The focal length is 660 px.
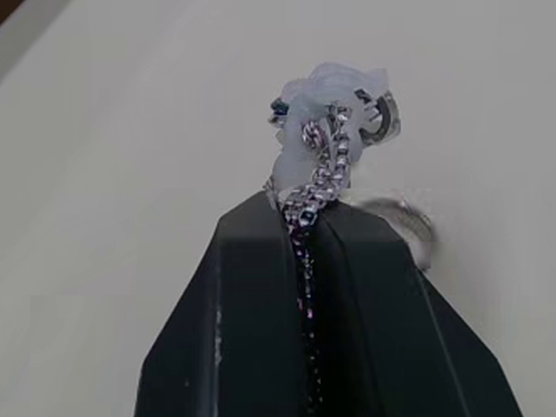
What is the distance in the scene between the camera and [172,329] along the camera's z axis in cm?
7.3

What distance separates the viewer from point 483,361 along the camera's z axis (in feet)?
0.224

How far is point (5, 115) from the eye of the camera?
0.676 feet

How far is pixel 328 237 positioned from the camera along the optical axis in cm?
8.0

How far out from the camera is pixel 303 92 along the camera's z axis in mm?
102

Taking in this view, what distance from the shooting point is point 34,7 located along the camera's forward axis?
24.9 cm

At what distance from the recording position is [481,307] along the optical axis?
0.144 metres

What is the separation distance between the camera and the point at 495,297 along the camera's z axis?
145 millimetres

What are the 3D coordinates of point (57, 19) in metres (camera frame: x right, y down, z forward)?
(-0.086, -0.073, 0.242)

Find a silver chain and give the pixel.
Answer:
(321, 174)
